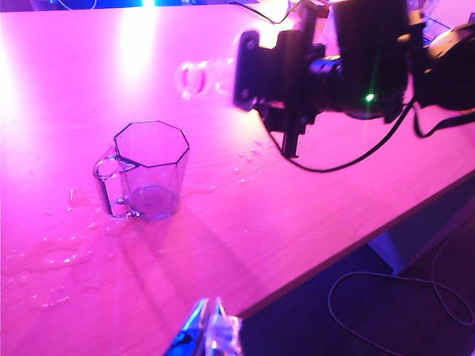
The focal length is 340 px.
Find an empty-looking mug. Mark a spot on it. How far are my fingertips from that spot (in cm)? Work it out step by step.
Where the fingertips would meet: pixel (210, 313), depth ≈ 9.5 cm
Empty-looking mug: pixel (150, 170), depth ≈ 35.7 cm
Forward = object depth - fingertip depth = 35.7 - 9.5 = 26.2 cm
Right of the fingertips ≈ -9.0 cm
Down from the fingertips ≈ -4.6 cm
Total distance = sqrt(forward^2 + right^2 + down^2) = sqrt(26.2^2 + (-9.0)^2 + (-4.6)^2) = 28.1 cm
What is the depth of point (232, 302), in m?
0.375
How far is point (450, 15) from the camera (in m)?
1.206
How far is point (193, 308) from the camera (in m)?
0.363
